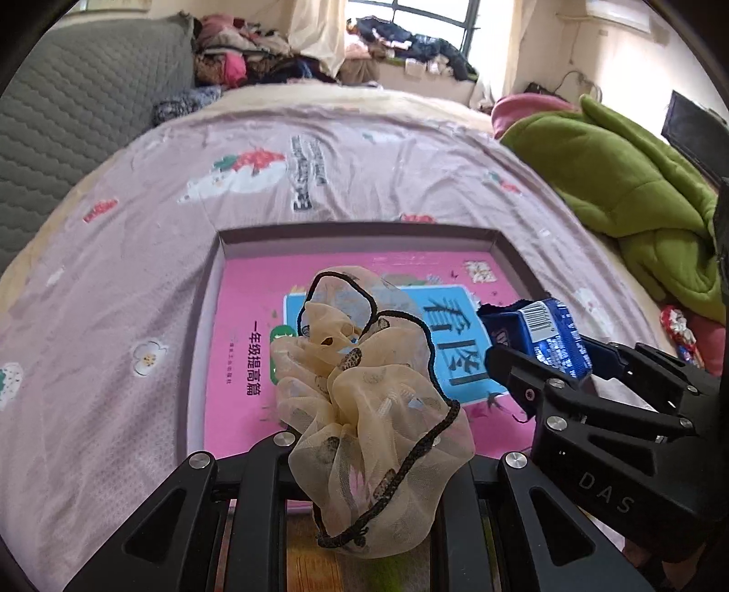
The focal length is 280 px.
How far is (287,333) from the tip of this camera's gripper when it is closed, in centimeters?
9.5

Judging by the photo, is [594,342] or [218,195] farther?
[218,195]

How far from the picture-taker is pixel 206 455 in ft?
0.225

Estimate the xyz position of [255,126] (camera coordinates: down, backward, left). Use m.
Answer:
(-0.405, -0.485, 0.228)

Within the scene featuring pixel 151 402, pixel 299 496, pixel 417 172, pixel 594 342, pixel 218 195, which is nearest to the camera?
pixel 299 496

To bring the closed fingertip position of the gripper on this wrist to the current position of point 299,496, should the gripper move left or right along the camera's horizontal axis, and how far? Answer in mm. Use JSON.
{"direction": "left", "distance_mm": 18}

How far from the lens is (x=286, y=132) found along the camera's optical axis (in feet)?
1.529

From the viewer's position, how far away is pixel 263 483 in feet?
0.199

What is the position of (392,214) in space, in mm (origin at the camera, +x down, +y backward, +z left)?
(-118, -325, -39)

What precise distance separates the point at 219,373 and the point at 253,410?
38 millimetres

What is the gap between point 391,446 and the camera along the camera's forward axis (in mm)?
68

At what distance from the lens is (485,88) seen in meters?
1.842

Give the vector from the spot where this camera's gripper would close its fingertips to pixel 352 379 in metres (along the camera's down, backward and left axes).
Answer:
(-0.014, 0.046, 0.002)

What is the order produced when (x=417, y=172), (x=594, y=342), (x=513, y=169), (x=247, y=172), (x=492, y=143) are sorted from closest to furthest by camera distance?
1. (x=594, y=342)
2. (x=247, y=172)
3. (x=417, y=172)
4. (x=513, y=169)
5. (x=492, y=143)

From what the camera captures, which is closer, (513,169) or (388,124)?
(513,169)

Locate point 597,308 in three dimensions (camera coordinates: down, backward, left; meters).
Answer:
(-0.005, -0.270, -0.310)

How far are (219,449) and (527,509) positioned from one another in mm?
166

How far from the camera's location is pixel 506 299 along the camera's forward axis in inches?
10.04

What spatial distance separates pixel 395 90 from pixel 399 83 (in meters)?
0.088

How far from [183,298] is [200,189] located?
0.201m

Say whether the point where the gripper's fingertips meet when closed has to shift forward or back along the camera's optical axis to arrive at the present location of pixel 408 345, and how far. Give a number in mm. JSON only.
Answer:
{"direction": "back", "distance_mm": 37}

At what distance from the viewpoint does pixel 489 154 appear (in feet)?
1.714

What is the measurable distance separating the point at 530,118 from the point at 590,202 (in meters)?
0.267

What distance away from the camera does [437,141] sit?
520mm

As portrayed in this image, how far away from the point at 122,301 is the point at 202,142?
41.1 centimetres

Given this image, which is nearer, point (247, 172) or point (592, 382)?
point (592, 382)

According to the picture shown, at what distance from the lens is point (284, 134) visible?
45.7cm
